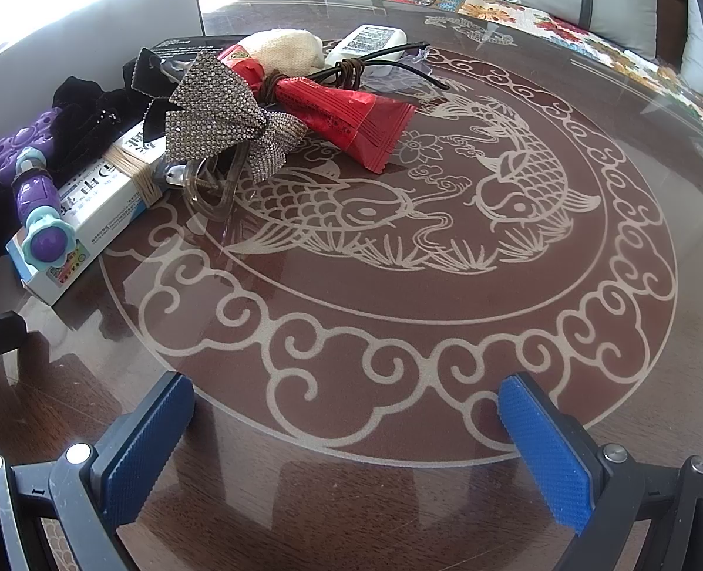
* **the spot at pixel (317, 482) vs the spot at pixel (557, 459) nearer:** the spot at pixel (557, 459)
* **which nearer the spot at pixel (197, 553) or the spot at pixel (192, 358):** the spot at pixel (197, 553)
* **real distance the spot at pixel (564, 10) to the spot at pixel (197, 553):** 128.2 cm
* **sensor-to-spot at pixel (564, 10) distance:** 69.6 cm
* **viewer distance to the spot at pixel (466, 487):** 9.9 cm
